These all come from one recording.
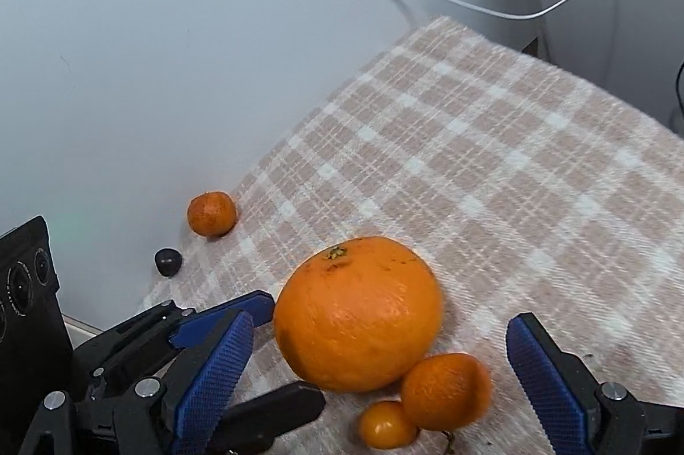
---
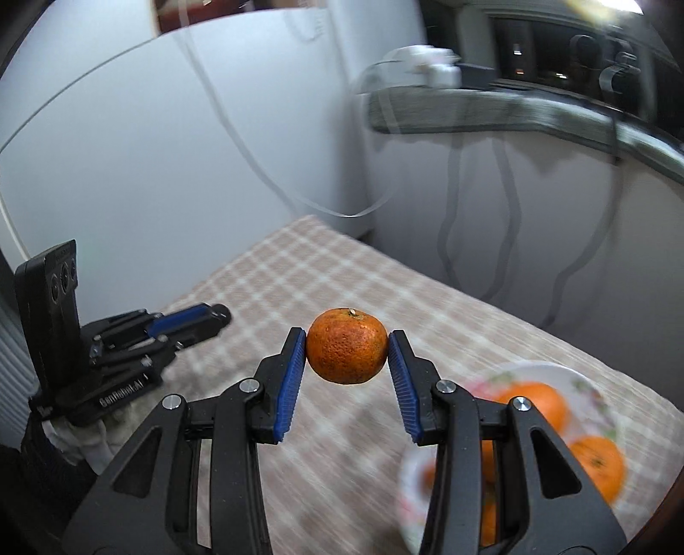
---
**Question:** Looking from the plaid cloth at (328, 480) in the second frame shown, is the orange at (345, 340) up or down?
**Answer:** Up

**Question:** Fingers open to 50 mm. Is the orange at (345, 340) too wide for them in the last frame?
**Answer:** No

